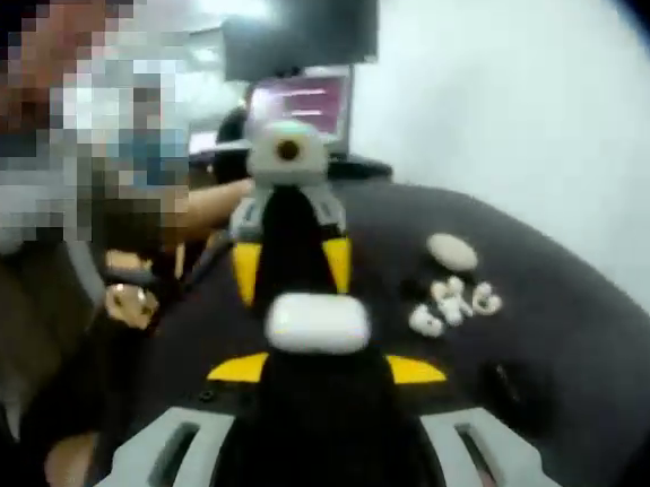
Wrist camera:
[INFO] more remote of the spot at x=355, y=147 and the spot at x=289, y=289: spot at x=355, y=147
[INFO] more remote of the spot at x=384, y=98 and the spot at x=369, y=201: spot at x=384, y=98
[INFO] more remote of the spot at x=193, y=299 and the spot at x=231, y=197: spot at x=231, y=197
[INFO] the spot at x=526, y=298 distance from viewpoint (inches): 7.0
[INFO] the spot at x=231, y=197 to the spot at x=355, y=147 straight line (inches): 74.1
